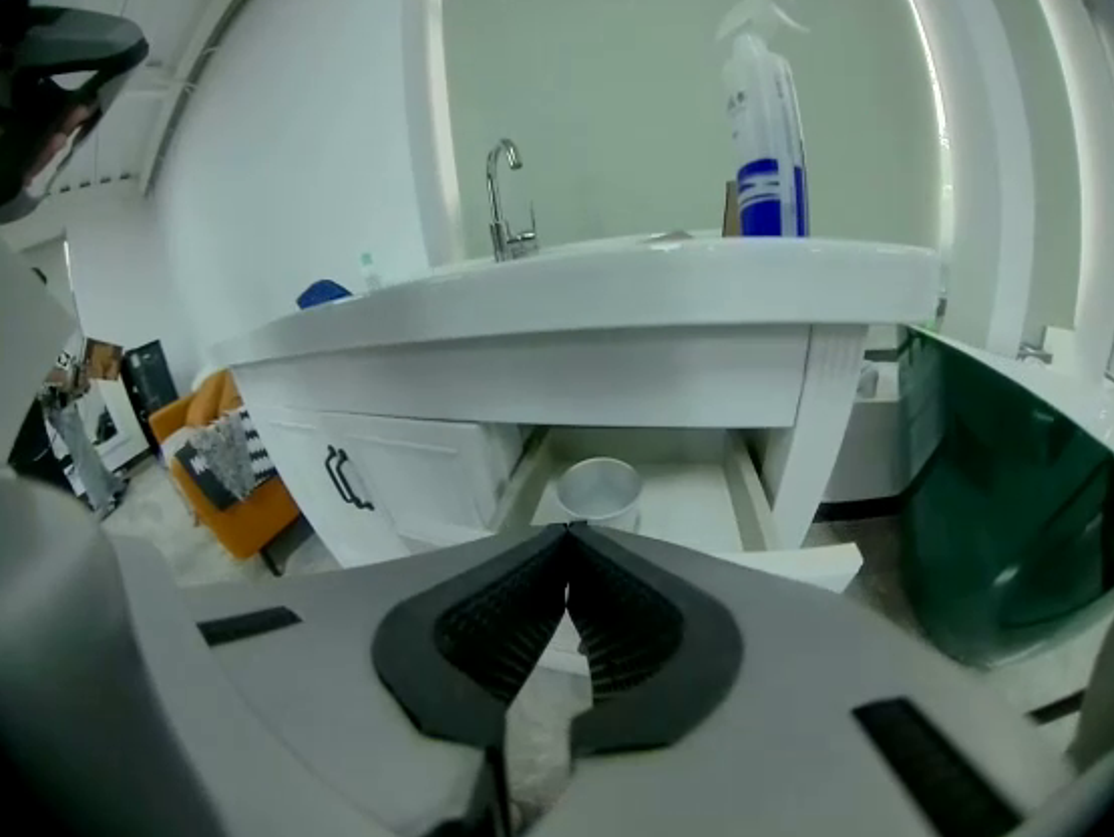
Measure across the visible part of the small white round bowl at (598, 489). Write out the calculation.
Physical size ~ 8.5 cm
Edges: (558, 488), (640, 488)
Size in pixels = 640 - 558 = 82 px
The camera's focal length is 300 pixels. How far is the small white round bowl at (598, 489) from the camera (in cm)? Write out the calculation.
Depth = focal length * physical size / size in pixels = 300 * 8.5 / 82 = 31.1 cm
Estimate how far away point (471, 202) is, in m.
0.819
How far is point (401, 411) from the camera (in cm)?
32.7
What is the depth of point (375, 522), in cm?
47.3
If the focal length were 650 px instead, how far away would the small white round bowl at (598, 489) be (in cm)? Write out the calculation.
Depth = focal length * physical size / size in pixels = 650 * 8.5 / 82 = 67.4 cm
